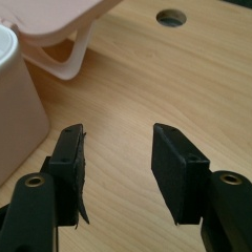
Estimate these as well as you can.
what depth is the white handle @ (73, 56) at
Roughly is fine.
It's about 25 cm away.
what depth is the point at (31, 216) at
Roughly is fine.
It's about 5 cm away.
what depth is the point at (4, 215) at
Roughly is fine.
It's about 6 cm away.
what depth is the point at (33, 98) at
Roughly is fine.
It's about 21 cm away.
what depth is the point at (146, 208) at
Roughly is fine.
It's about 23 cm away.
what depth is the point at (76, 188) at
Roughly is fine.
It's about 7 cm away.
